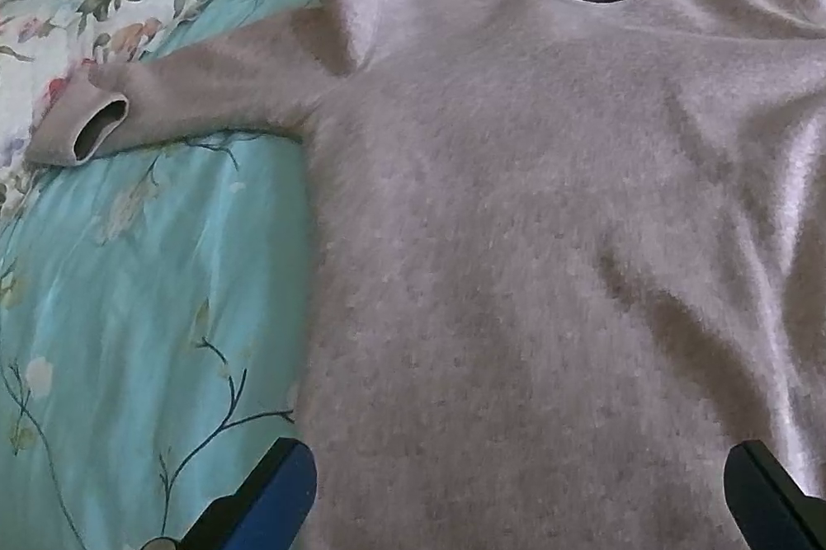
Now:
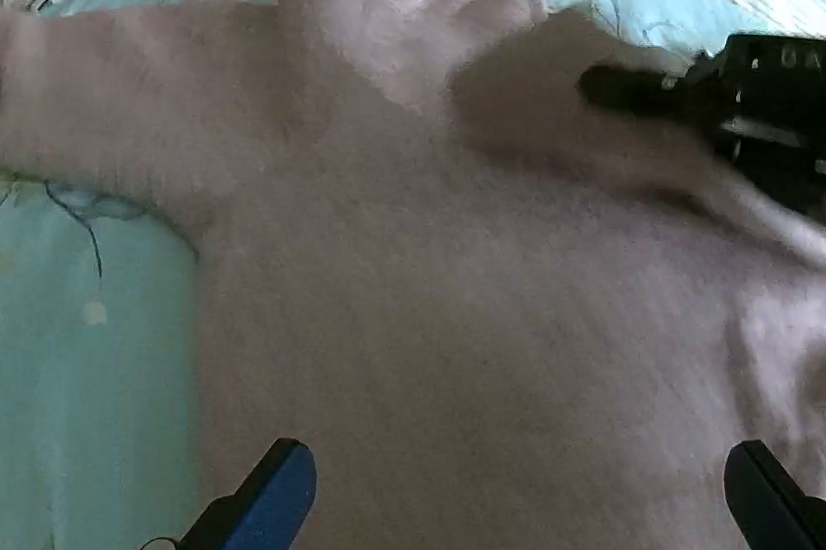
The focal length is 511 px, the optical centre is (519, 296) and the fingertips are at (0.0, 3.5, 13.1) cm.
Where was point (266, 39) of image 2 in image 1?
[321, 25]
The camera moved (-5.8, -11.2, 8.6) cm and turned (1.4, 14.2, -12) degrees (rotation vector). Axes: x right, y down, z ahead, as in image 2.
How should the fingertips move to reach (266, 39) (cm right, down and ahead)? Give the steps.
Match in image 1: (321, 25)
Lens distortion: too large to triangulate
Depth: about 22.6 cm
Right of the camera: about -13.7 cm
Down from the camera: about -14.0 cm
Offset = (right, down, depth) - fingertips = (-13.7, -14.0, 22.6) - (0.0, 3.5, 13.1) = (-13.7, -17.5, 9.5) cm
Between the fingers? no
